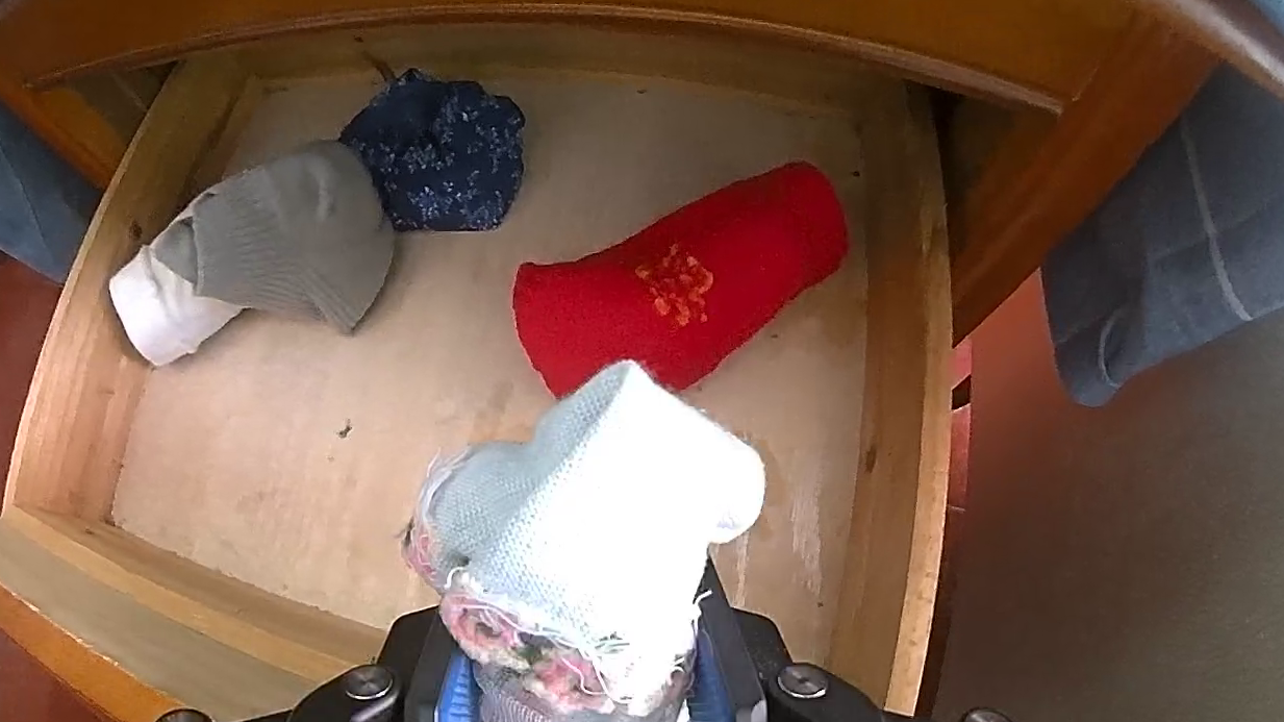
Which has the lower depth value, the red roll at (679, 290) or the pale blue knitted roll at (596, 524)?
The pale blue knitted roll, I think.
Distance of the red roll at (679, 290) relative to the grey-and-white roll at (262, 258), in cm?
I get 15.5 centimeters.
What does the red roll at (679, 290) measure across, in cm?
Just about 5.8 centimeters.
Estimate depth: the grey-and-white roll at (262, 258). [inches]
I'd say 8.7 inches.
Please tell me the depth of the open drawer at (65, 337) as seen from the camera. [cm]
It's roughly 22.4 centimeters from the lens.
